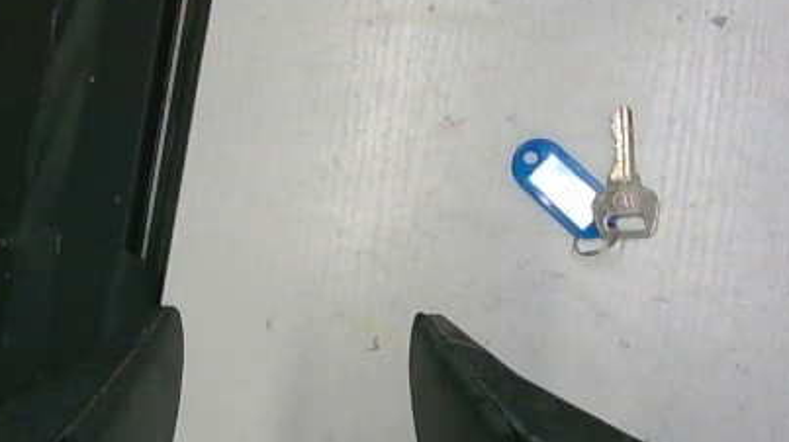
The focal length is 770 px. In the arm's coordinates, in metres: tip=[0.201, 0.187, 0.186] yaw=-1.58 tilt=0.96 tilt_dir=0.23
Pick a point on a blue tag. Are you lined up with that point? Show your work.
Blue tag: at (551, 175)
Spot straight below the gripper: (440, 303)
Offset right in the picture ≈ 0.046 m
Offset up in the picture ≈ 0.052 m
Picture right, in the arm's axes = (cos(yaw), sin(yaw)) = (cos(-1.58), sin(-1.58)) = (-0.009, -1.000)
Picture up, in the arm's axes = (-sin(yaw), cos(yaw)) = (1.000, -0.009)
Move = offset right · picture right + offset up · picture up = 0.046 · (-0.009, -1.000) + 0.052 · (1.000, -0.009) = (0.052, -0.046) m
Target = tip + move = (0.201, 0.187) + (0.052, -0.046) = (0.253, 0.141) m
Length of the move = √(0.052² + (-0.046)²) = 0.069 m
Lined up (within 0.02 m)? 0.069 ≥ 0.02, so no
